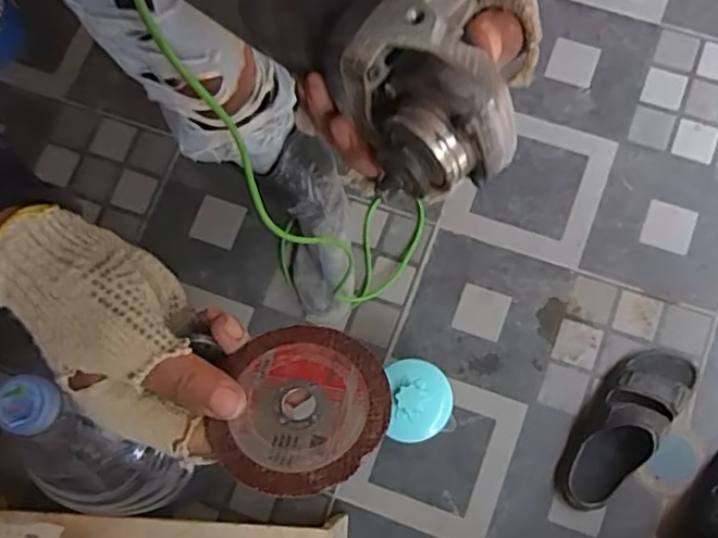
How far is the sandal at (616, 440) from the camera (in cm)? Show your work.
Endpoints: (672, 351), (568, 506)
Real size ≈ 29.6 cm
Apparent size = sqrt((672 - 568)^2 + (506 - 351)^2) = 187 px
Focal length ≈ 640 px
Distance = focal length * real size / apparent size = 640 * 29.6 / 187 = 101.3 cm
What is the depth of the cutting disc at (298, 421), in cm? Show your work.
Endpoints: (208, 421), (390, 420)
Real size ≈ 9.0 cm
Apparent size = sqrt((390 - 208)^2 + (421 - 420)^2) = 182 px
Distance = focal length * real size / apparent size = 640 * 9.0 / 182 = 31.6 cm
